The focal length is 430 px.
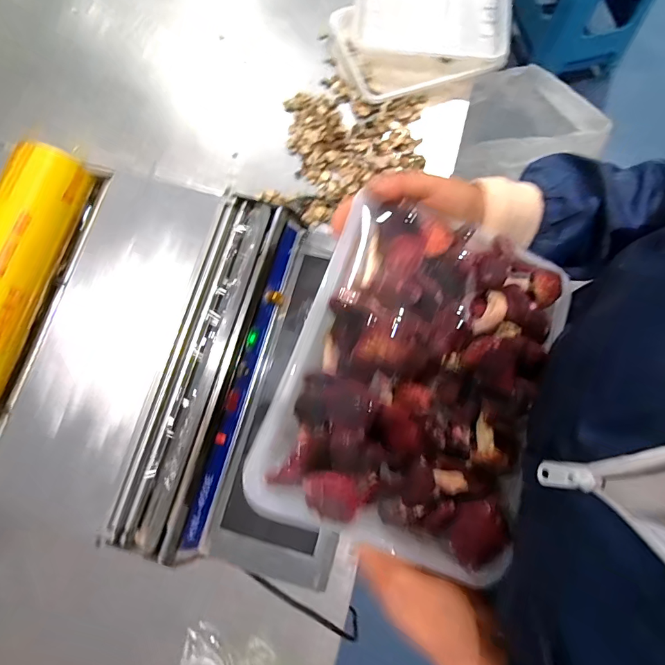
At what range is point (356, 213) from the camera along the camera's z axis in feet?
1.112

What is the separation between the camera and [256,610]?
24.50 inches

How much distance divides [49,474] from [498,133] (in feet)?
4.040

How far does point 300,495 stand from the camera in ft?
0.992

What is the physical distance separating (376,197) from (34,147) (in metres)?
0.537

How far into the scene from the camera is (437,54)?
699mm

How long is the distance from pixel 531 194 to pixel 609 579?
28.9 cm

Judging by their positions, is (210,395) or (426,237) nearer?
(426,237)

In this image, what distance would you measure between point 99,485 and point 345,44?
30.42 inches

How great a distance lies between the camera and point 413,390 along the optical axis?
0.312 meters

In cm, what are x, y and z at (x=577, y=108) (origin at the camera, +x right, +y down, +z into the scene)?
(52.7, -48.1, 89.7)

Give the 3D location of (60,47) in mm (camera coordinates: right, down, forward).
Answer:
(-511, -538, 805)

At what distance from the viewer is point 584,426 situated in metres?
0.234

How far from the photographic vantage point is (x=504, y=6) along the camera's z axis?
70.7cm

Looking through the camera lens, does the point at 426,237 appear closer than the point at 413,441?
No

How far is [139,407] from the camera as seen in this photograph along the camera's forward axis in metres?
0.571

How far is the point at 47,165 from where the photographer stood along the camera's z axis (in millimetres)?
593

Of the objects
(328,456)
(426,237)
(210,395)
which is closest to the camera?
(328,456)

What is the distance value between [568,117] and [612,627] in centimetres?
101.4

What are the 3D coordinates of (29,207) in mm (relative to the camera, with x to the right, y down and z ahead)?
(-407, -170, 586)

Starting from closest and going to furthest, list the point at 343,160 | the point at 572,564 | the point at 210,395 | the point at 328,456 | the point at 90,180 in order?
the point at 572,564 < the point at 328,456 < the point at 210,395 < the point at 90,180 < the point at 343,160

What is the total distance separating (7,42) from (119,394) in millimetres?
759
